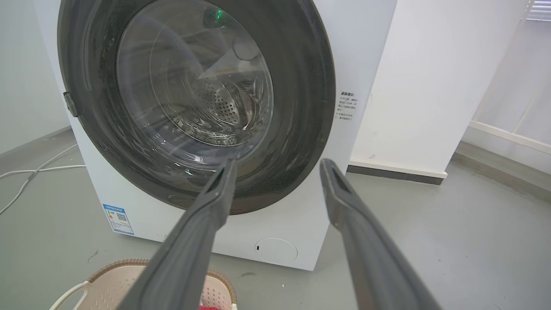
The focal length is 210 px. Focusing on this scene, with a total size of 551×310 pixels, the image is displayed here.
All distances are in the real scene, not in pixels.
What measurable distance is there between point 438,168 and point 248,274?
998 millimetres

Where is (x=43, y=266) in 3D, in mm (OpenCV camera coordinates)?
(-640, 322, 553)

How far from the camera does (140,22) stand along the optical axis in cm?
34.8

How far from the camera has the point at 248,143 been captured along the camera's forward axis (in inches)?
17.07

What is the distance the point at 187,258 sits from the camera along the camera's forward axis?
0.068 m

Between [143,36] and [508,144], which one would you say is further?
[508,144]

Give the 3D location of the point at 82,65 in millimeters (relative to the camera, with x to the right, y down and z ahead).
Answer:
(-343, -156, 370)

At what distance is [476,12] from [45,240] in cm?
161.4

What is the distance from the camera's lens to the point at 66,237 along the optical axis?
2.112 ft

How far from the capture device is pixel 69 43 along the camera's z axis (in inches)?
13.75

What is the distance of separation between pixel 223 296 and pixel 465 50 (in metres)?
1.113

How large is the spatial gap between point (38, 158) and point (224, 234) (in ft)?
3.692

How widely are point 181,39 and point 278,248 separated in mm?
524

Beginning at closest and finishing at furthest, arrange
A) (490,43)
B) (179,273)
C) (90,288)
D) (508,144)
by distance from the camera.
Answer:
(179,273)
(90,288)
(490,43)
(508,144)

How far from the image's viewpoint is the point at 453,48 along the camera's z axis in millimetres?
764

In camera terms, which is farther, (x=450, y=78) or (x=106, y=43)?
(x=450, y=78)

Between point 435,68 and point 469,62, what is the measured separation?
0.395 feet

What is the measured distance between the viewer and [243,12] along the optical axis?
0.973 ft

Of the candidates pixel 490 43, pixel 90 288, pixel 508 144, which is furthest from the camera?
pixel 508 144

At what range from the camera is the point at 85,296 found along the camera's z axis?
1.275ft

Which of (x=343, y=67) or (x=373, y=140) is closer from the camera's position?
(x=343, y=67)

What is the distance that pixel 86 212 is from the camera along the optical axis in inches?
29.16

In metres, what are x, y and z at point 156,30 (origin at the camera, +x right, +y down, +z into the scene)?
(-0.203, -0.210, 0.362)
